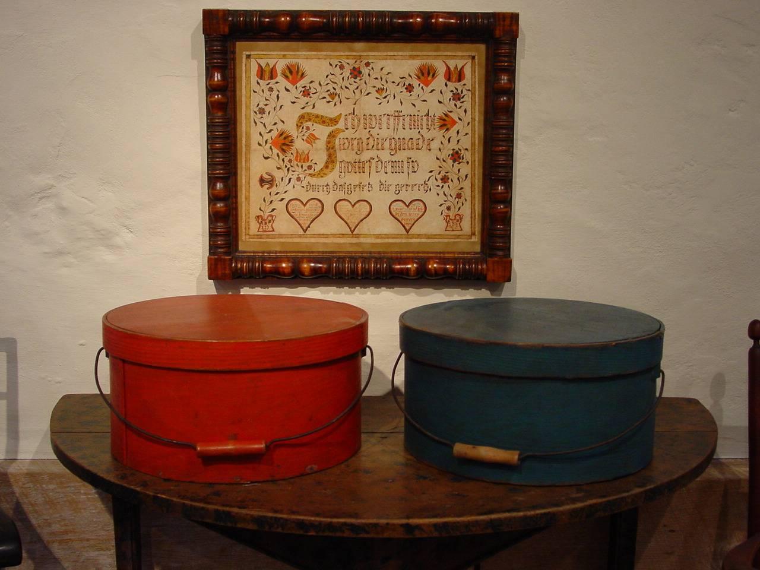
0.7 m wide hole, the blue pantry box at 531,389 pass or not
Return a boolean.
True
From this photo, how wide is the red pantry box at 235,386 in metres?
0.34
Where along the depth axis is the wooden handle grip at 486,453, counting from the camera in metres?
1.42
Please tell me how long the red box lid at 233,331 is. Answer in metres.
0.37
